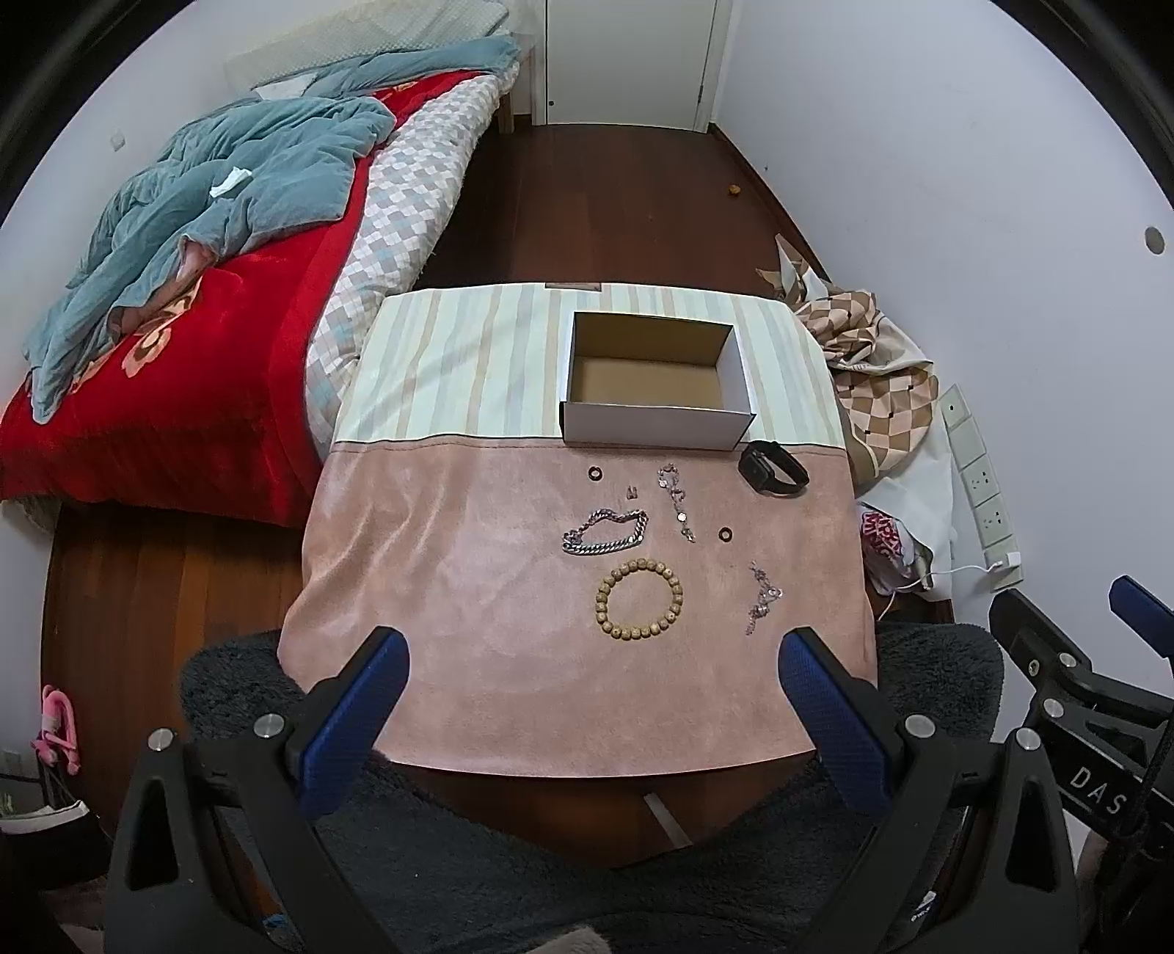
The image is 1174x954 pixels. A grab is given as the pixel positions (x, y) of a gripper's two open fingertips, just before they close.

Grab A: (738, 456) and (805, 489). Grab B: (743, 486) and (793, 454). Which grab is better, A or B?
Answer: B

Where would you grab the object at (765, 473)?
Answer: [[765, 502], [771, 438]]

